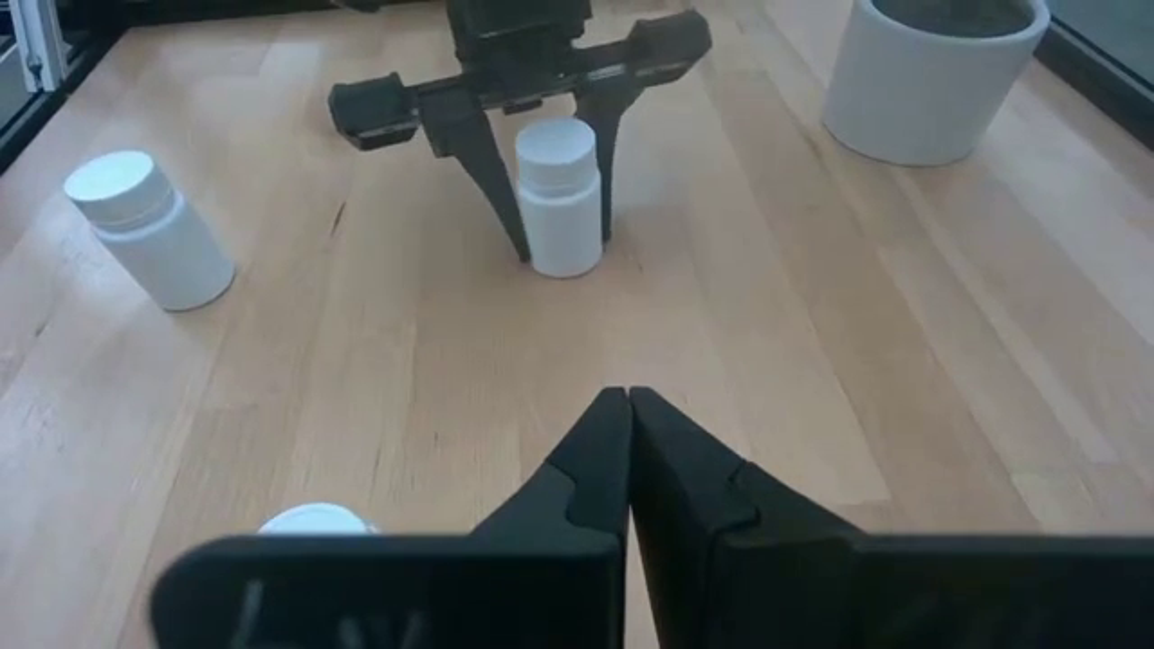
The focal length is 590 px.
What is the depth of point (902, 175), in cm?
33.6
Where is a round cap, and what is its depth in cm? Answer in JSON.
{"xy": [118, 186], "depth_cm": 24.6}
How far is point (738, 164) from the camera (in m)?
0.348
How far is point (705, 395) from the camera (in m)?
0.250
